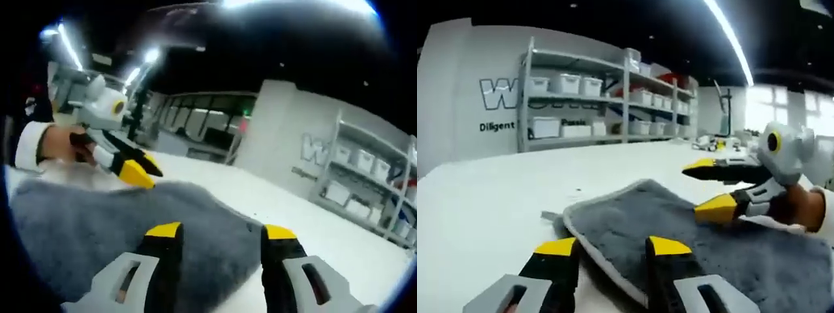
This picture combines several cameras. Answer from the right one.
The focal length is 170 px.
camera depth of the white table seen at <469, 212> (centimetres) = 19
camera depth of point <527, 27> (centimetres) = 175
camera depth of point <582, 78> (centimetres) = 201
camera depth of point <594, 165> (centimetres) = 55
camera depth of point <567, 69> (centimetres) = 232
